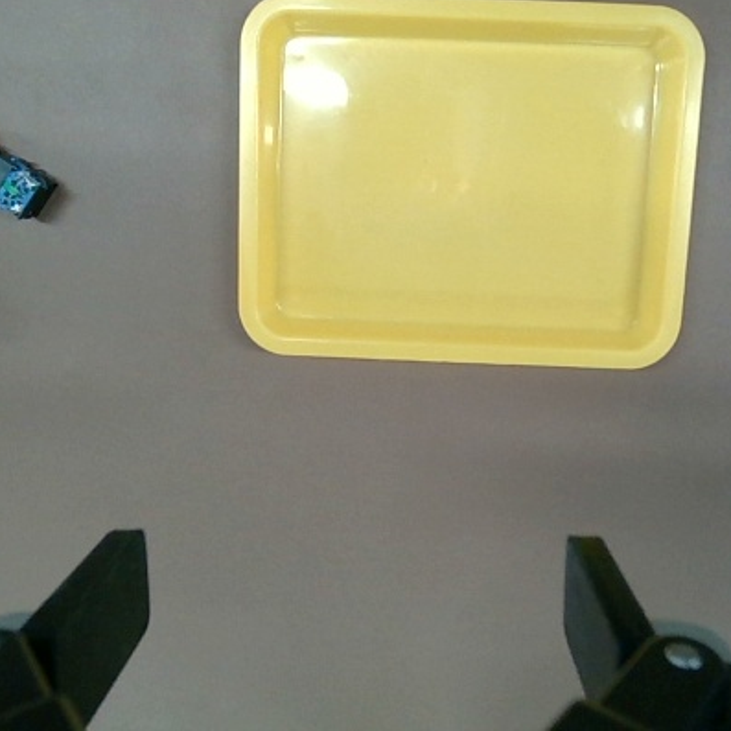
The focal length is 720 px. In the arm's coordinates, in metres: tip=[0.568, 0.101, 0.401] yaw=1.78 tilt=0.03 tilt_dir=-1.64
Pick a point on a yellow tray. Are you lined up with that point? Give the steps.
Yellow tray: pixel (468, 168)
Going straight down, the gripper lands at: (407, 312)
Gap right in the image ≈ 0.048 m
Gap up in the image ≈ 0.111 m
Image right, in the arm's axes = (cos(yaw), sin(yaw)) = (cos(1.78), sin(1.78)) = (-0.208, 0.978)
Image up, in the arm's axes = (-sin(yaw), cos(yaw)) = (-0.978, -0.208)
Move = gap right * image right + gap up * image up = 0.048 * (-0.208, 0.978) + 0.111 * (-0.978, -0.208) = (-0.119, 0.024) m
Goal = tip + move = (0.568, 0.101) + (-0.119, 0.024) = (0.449, 0.125) m
Length of the move = sqrt((-0.119)^2 + 0.024^2) = 0.121 m
Lined up (within 0.02 m)? 0.121 >= 0.02, so no
